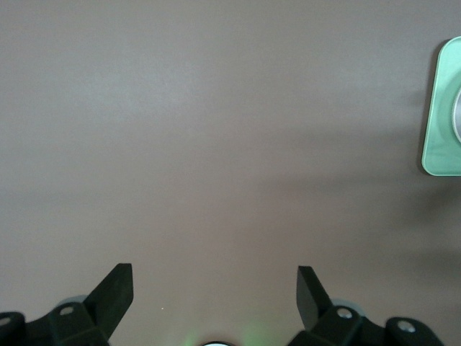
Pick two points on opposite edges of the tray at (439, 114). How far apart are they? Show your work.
Actual size ≈ 24.7 cm
Opposite edges: (440, 50), (440, 176)
Apparent size = 176 - 50 = 126 px
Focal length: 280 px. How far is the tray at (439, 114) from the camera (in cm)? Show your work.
Distance = focal length × actual size / apparent size = 280 × 24.7 / 126 = 54.9 cm
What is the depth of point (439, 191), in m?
0.592
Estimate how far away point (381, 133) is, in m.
0.568
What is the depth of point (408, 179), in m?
0.587
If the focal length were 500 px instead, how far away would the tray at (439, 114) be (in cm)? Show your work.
Distance = focal length × actual size / apparent size = 500 × 24.7 / 126 = 98.0 cm
